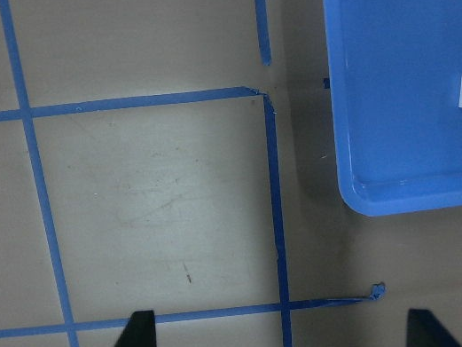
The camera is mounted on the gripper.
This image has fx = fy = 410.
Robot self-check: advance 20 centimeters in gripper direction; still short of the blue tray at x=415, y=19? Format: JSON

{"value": true}

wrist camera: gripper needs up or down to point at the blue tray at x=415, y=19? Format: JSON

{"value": "up"}

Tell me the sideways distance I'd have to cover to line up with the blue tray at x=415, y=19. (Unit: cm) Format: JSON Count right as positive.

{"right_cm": 14.3}

